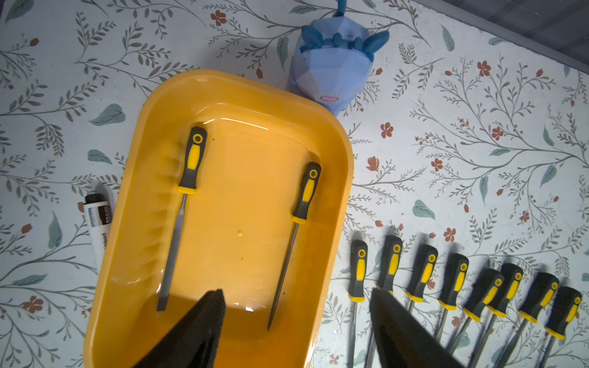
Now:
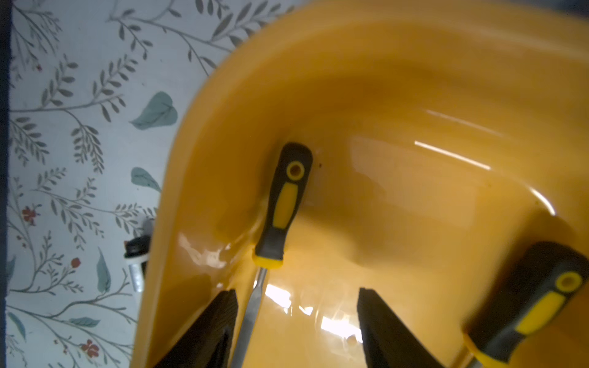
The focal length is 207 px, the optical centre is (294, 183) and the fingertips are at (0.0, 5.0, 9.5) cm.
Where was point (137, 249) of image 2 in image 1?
[94, 198]
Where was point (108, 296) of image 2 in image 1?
[58, 250]
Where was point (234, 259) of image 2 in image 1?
[166, 195]
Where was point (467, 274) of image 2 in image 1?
[288, 185]
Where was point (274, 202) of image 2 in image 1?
[187, 155]
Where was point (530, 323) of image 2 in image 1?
[306, 195]
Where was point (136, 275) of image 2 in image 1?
[94, 216]
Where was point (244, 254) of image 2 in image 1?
[171, 191]
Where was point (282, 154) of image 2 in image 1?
[190, 131]
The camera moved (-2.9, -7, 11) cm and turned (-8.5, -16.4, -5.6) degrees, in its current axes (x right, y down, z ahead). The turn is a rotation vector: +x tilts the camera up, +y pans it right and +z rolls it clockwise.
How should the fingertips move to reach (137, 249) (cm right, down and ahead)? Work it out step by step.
Match in image 1: (94, 198)
Lens distortion: small
With the camera's turn undone = (94, 198) rotated by (8.5, 16.4, 5.6) degrees = (186, 154)
Disparity in y = 154 − 249 = -95 px
Pixels from centre = 154 − 183 = -29 px
Depth = (focal length × move down − pixels from centre × move ahead) / disparity = (207 × (-7) − (-29) × 11) / (-95) = (-1449 − (-319)) / (-95) = -1130 / (-95) = 11.9 cm
Right of the camera ≈ -9.0 cm
Down from the camera ≈ 3.5 cm
Offset = (right, down, depth) − fingertips = (-9.0, 3.5, 11.9) − (0.0, 5.0, 9.5) = (-9.0, -1.5, 2.4) cm
Between the fingers? no
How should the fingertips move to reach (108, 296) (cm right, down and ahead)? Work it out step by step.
Match in image 1: (58, 250)
Lens distortion: small
With the camera's turn undone = (58, 250) rotated by (8.5, 16.4, 5.6) degrees = (164, 191)
Disparity in y = 191 − 296 = -105 px
Pixels from centre = 191 − 183 = 8 px
Depth = (focal length × move down − pixels from centre × move ahead) / disparity = (207 × (-7) − 8 × 11) / (-105) = (-1449 − 88) / (-105) = -1537 / (-105) = 14.6 cm
Right of the camera ≈ -13.2 cm
Down from the camera ≈ 7.4 cm
Offset = (right, down, depth) − fingertips = (-13.2, 7.4, 14.6) − (0.0, 5.0, 9.5) = (-13.2, 2.4, 5.1) cm
Between the fingers? no
